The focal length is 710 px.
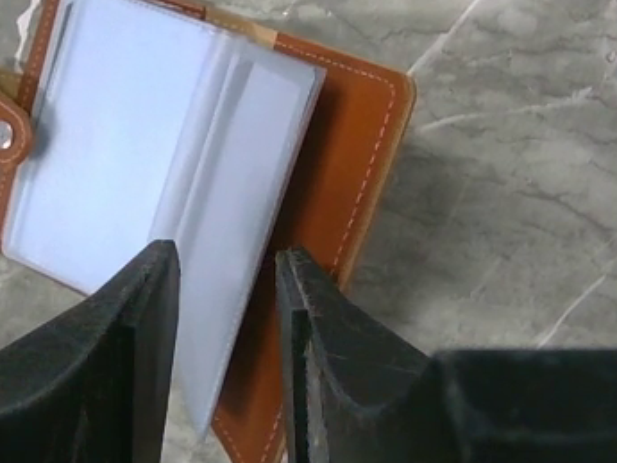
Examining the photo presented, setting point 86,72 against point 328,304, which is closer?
point 328,304

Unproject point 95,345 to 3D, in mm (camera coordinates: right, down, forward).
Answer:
(-27, 15, 89)

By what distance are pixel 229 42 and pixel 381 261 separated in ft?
0.26

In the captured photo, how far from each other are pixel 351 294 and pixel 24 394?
0.490ft

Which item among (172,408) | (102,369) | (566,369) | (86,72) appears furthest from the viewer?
(172,408)

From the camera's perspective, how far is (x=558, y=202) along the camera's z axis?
197 mm

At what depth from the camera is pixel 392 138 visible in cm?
15.3

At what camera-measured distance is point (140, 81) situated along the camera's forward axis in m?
0.21

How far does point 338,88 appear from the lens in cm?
16.0

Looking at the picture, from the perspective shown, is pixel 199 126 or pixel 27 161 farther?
pixel 27 161

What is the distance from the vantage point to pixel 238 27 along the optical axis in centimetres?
21.0

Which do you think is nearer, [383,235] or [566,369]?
[566,369]

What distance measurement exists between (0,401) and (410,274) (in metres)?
0.15

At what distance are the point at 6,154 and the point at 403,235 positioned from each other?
12.7 centimetres

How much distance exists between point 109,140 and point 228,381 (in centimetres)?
9.0

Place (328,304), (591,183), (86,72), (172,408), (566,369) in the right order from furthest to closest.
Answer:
(172,408) → (86,72) → (591,183) → (328,304) → (566,369)

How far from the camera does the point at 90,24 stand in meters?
0.21

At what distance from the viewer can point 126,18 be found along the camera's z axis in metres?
0.21

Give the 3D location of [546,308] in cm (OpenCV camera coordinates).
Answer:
(6.5, 2.1, 20.2)

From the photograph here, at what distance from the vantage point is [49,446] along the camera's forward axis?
2.37 inches

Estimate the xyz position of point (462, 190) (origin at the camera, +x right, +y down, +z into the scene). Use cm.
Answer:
(4.3, -1.2, 20.3)

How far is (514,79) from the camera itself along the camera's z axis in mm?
194

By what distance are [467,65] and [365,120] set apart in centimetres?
5.8
